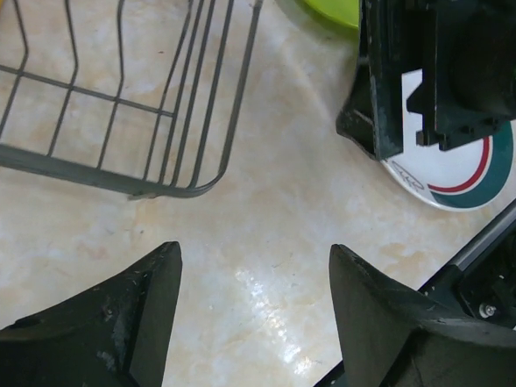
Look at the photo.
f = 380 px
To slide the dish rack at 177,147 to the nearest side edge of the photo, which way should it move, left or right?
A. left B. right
A

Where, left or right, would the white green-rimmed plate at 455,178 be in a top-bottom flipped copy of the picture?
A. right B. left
A

